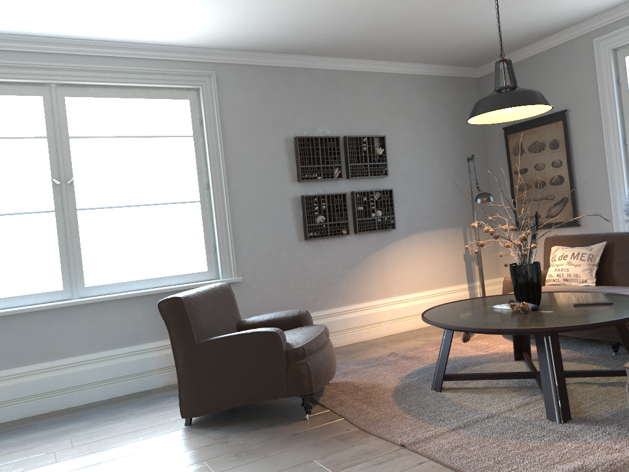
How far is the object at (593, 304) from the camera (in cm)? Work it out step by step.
Edge pixels: (573, 304), (613, 303)
True size ≈ 23.4 cm
Size in pixels = √((613 - 573)² + (304 - 303)²) = 40 px
Focal length ≈ 540 px
Depth = focal length × true size / size in pixels = 540 × 23.4 / 40 = 315.9 cm
